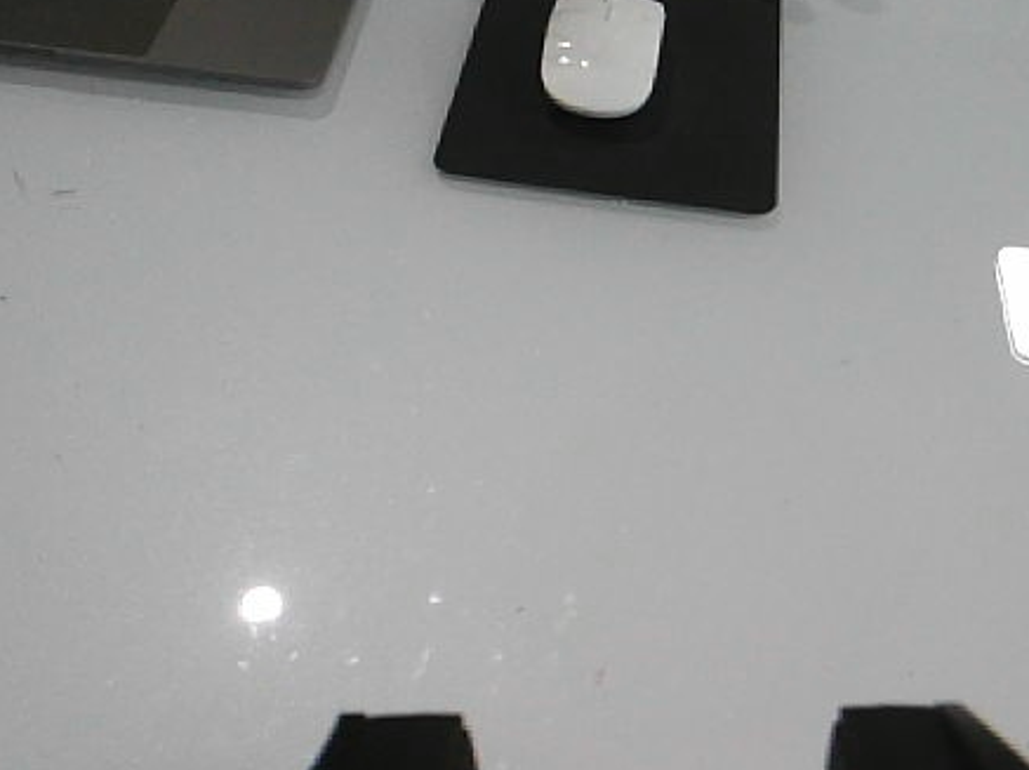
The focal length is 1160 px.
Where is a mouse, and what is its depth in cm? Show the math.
Location: (599, 62)
Edge pixels: (545, 45), (657, 62)
Size in the image = √((657 − 545)² + (62 − 45)²) = 113 px
True size ≈ 5.6 cm
Depth = focal length × true size ÷ size in the image = 1160 × 5.6 ÷ 113 = 57.5 cm
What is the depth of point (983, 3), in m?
0.686
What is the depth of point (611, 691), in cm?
38.7
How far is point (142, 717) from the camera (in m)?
0.367
